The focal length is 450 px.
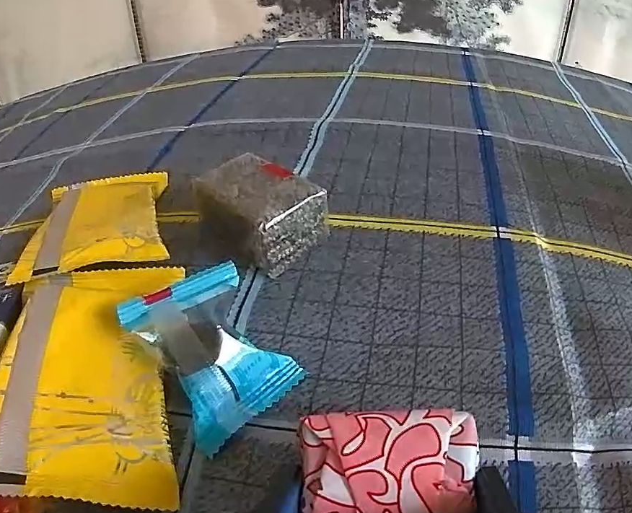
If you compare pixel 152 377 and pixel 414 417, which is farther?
pixel 152 377

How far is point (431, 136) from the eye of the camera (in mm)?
272

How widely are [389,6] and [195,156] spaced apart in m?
0.742

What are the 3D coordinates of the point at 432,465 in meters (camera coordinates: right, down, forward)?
(0.027, 0.050, 0.095)

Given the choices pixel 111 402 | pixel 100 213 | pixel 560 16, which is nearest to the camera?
pixel 111 402

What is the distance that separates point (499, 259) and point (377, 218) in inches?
2.35

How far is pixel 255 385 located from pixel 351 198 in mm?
118

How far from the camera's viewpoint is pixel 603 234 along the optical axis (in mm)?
193

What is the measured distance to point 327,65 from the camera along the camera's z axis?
0.399 metres

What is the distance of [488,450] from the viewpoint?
4.64 inches

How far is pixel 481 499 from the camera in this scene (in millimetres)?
84

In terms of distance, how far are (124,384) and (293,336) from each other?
0.063 meters

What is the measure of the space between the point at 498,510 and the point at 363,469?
0.034m

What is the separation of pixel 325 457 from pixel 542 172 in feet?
0.711

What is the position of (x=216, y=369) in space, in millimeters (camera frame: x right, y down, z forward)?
(-31, 33, 130)

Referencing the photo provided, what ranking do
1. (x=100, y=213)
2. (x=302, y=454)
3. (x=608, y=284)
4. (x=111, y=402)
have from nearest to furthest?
1. (x=302, y=454)
2. (x=111, y=402)
3. (x=608, y=284)
4. (x=100, y=213)

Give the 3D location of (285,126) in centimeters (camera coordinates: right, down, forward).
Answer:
(-2.3, -8.9, 29.5)

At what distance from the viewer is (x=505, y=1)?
77.9cm

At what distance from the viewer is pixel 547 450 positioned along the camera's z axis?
11.4cm

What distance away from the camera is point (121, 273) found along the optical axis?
0.165 metres

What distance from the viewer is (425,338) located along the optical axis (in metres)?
0.154

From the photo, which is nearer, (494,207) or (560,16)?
(494,207)

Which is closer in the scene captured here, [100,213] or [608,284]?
[608,284]
